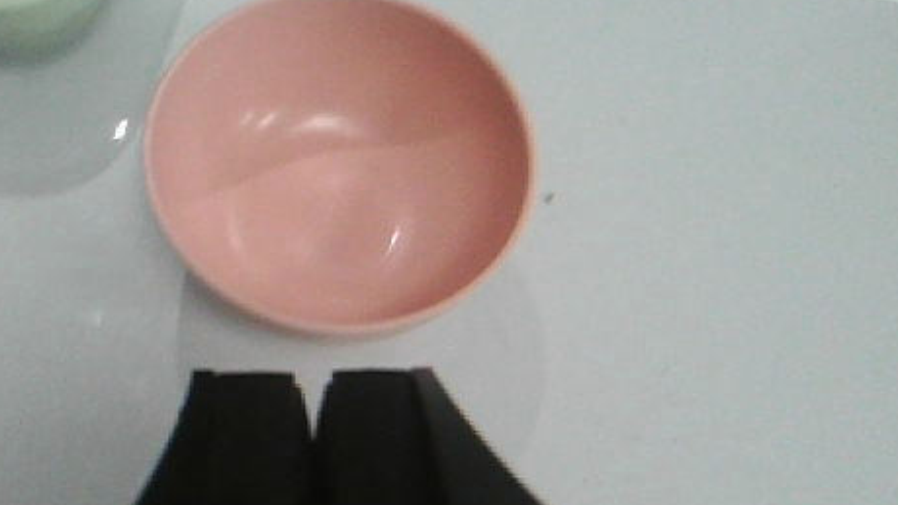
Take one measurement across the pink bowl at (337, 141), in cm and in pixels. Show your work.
Physical size: about 13.2 cm
Edges: (145, 162), (531, 162)
Size in pixels = 531 - 145 = 386 px
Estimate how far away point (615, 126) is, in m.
0.399
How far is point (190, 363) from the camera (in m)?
0.340
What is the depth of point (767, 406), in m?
0.343
